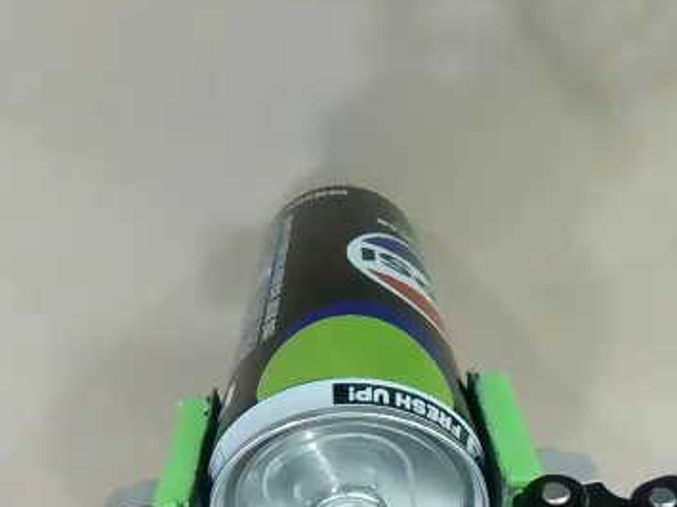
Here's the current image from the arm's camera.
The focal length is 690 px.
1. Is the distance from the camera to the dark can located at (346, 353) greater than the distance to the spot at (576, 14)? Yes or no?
no
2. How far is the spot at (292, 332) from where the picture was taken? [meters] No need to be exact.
0.15 meters
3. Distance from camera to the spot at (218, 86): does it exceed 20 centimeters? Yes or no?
yes
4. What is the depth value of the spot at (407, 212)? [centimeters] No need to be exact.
27 centimeters
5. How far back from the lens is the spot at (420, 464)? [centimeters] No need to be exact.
12 centimeters
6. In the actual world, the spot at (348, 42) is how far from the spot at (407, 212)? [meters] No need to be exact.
0.07 meters
